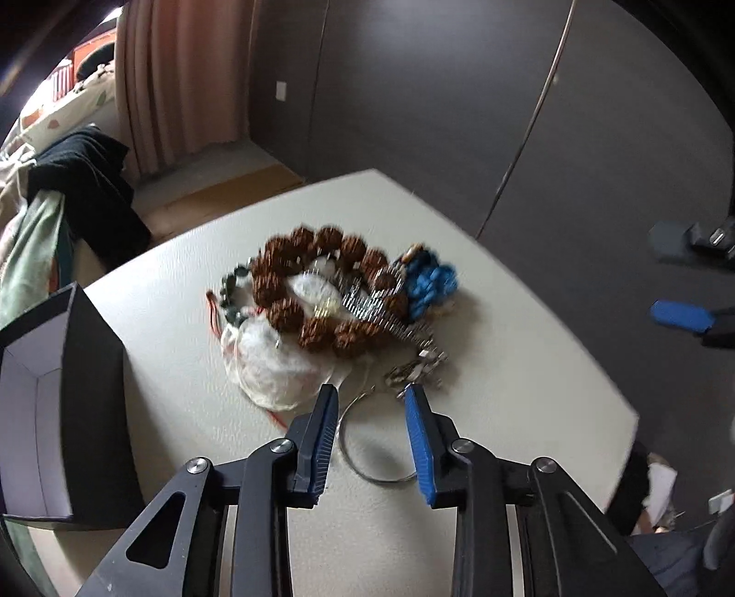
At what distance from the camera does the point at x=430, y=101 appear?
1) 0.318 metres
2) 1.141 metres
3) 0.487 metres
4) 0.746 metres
3) 0.487 metres
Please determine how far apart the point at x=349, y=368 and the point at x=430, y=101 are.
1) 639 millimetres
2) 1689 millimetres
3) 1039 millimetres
1) 639 millimetres
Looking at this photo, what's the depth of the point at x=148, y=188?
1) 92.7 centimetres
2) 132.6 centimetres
1) 92.7 centimetres
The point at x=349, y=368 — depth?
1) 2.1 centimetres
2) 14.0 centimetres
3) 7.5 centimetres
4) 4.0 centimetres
2) 14.0 centimetres
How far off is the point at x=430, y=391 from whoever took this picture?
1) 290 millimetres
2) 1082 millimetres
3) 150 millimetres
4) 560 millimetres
3) 150 millimetres
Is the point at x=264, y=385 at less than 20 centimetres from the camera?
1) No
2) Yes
2) Yes
